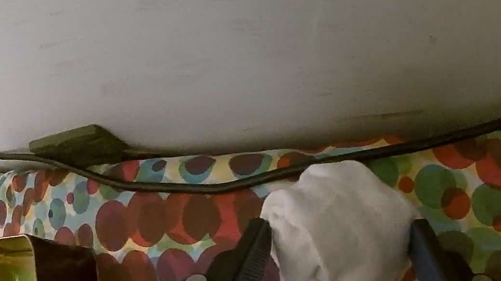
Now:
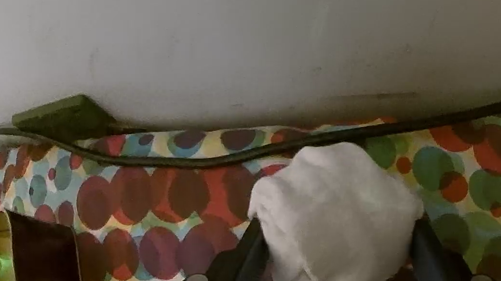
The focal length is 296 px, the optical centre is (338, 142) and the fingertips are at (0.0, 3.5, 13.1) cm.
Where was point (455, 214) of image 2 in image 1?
[458, 231]
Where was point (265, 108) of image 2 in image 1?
[272, 133]
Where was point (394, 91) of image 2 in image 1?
[398, 110]
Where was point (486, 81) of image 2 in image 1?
[486, 98]
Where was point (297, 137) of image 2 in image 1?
[303, 161]
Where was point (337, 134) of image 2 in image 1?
[341, 156]
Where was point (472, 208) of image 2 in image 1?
[475, 223]
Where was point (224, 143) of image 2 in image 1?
[233, 168]
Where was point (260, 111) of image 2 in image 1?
[268, 135]
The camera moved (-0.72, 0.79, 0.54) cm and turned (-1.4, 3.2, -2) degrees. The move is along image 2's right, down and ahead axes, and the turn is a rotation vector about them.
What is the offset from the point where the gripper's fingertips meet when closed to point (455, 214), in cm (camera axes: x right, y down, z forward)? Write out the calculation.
In image 1: (458, 231)
Lens distortion: large, but it mostly cancels out here
Without the rotation = (458, 231) rotated by (1.4, -3.2, 2) degrees = (435, 225)
Disparity in x = 435 - 455 = -20 px
Pixels from centre = 435 - 338 = 97 px
Depth = (focal length × move right - pixels from centre × move ahead) / disparity = (296 × (-0.72) - 97 × 0.54) / (-20) = (-213.12 - 52.38) / (-20) = -265.5 / (-20) = 13.3 cm
Right of the camera ≈ 5.7 cm
Down from the camera ≈ 3.5 cm
Offset = (right, down, depth) - fingertips = (5.7, 3.5, 13.3) - (0.0, 3.5, 13.1) = (5.7, 0.0, 0.2) cm
Would closing now pinch that exact spot? no
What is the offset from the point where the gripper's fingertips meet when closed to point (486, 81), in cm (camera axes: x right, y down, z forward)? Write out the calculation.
In image 1: (486, 98)
Lens distortion: too large to triangulate
Estimated depth ≈ 13.9 cm
Right of the camera ≈ 7.8 cm
Down from the camera ≈ -3.2 cm
Offset = (right, down, depth) - fingertips = (7.8, -3.2, 13.9) - (0.0, 3.5, 13.1) = (7.8, -6.7, 0.8) cm
Would closing now pinch that exact spot? no
